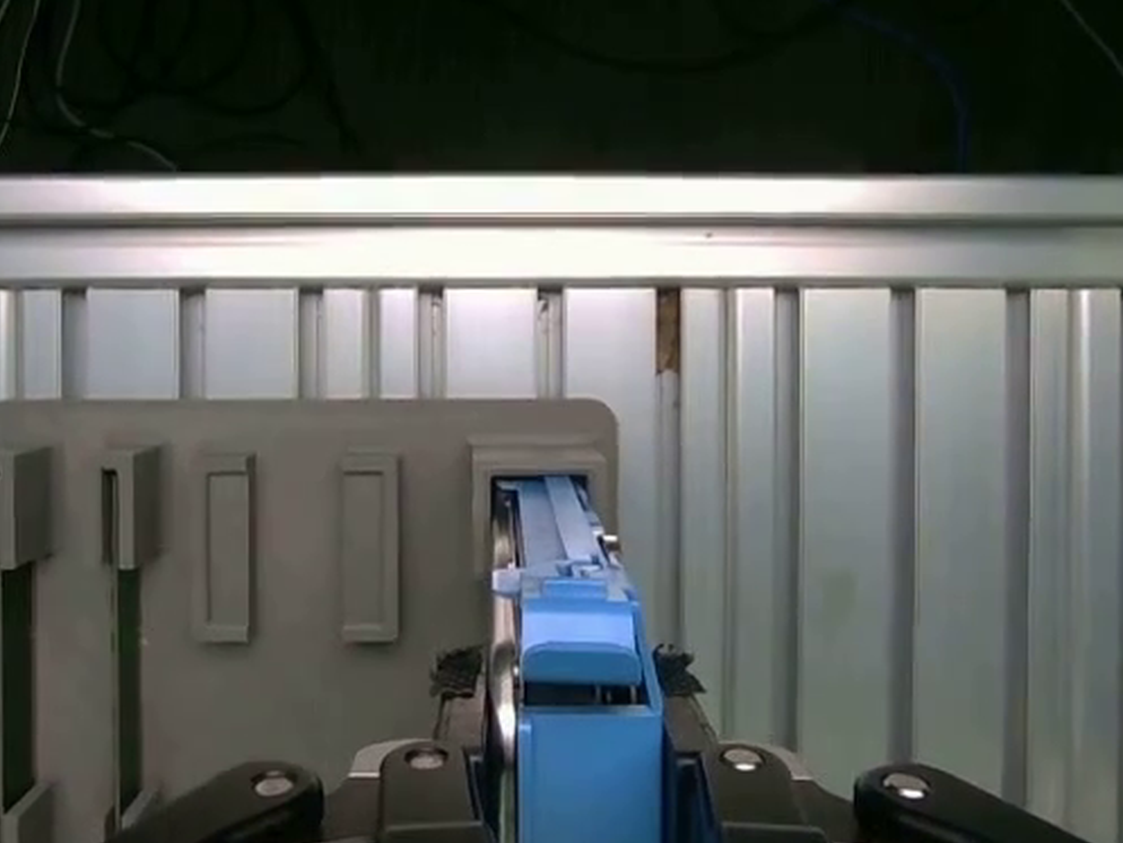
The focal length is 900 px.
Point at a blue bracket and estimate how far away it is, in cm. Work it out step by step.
Pixel: (588, 733)
Opposite edges: (523, 685), (653, 672)
Apparent size = √((653 - 523)² + (685 - 672)²) = 131 px
True size ≈ 2.0 cm
Depth = focal length · true size / apparent size = 900 · 2.0 / 131 = 13.7 cm
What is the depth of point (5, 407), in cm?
28.7
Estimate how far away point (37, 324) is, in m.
0.296
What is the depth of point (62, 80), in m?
1.135
